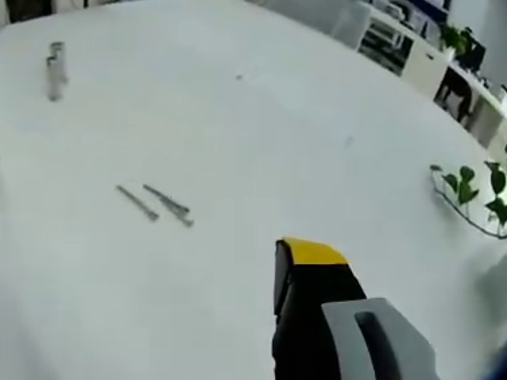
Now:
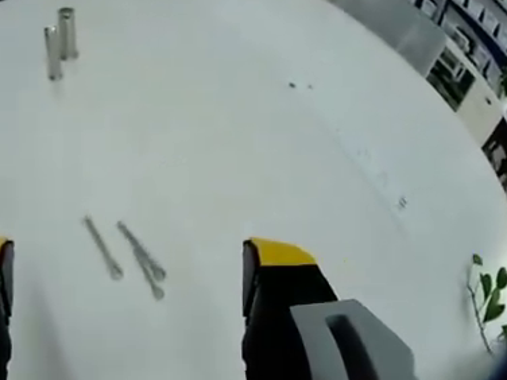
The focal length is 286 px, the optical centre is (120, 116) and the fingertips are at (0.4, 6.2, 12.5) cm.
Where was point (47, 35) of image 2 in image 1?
[49, 64]
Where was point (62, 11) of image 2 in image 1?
[54, 45]
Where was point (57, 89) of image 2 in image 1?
[60, 107]
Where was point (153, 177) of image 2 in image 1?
[157, 152]
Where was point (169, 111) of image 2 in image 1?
[153, 109]
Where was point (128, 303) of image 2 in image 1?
[169, 235]
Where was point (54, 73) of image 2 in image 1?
[54, 95]
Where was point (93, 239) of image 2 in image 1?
[128, 198]
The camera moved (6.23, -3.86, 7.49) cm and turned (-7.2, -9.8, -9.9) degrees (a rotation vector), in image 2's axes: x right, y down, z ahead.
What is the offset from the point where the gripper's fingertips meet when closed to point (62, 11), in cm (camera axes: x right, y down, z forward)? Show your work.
Same point in image 1: (54, 45)
Lens distortion: small
Without the rotation = (54, 45) rotated by (7.2, 9.8, 9.9) degrees = (119, 1)
Shift in x = 119 − 62 = 57 px
Pixels from centre = 119 − 120 = -1 px
Depth = (focal length × move right − pixels from centre × move ahead) ÷ shift = (286 × 6.23 − (-1) × 7.49) ÷ 57 = (1781.78 − (-7.49)) ÷ 57 = 1789.27 ÷ 57 = 31.4 cm
Right of the camera ≈ -6.7 cm
Down from the camera ≈ -12.3 cm
Offset = (right, down, depth) − fingertips = (-6.7, -12.3, 31.4) − (0.4, 6.2, 12.5) = (-7.1, -18.5, 18.9) cm
Between the fingers? no
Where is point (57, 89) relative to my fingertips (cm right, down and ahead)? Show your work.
Same point in image 1: (60, 107)
Lens distortion: small
Without the rotation = (60, 107) rotated by (7.2, 9.8, 9.9) degrees = (115, 65)
Shift in x = 115 − 57 = 58 px
Pixels from centre = 115 − 120 = -5 px
Depth = (focal length × move right − pixels from centre × move ahead) ÷ shift = (286 × 6.23 − (-5) × 7.49) ÷ 58 = (1781.78 − (-37.45)) ÷ 58 = 1819.23 ÷ 58 = 31.4 cm
Right of the camera = (x − centre x) × depth ÷ focal length = (57 − 120) × 31.4 ÷ 286 = -6.9 cm
Down from the camera = (y − centre y) × depth ÷ focal length = (89 − 116) × 31.4 ÷ 286 = -3.0 cm
Offset = (right, down, depth) − fingertips = (-6.9, -3.0, 31.4) − (0.4, 6.2, 12.5) = (-7.3, -9.2, 18.9) cm
Between the fingers? no
